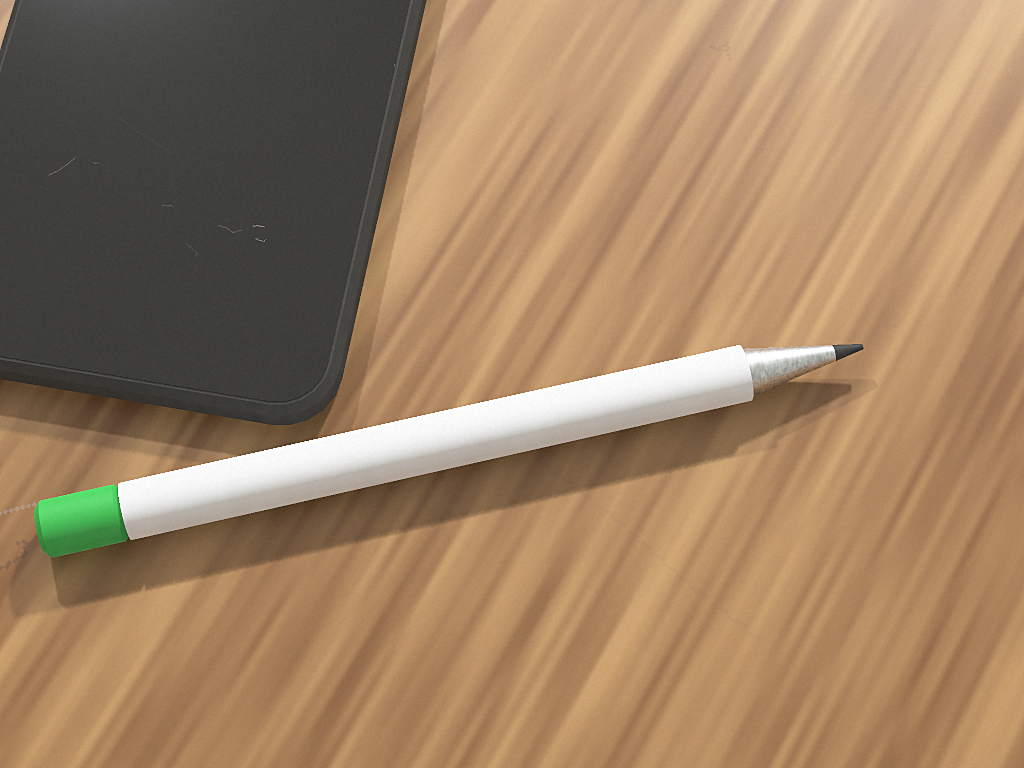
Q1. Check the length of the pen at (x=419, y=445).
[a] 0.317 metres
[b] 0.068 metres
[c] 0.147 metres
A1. [c]

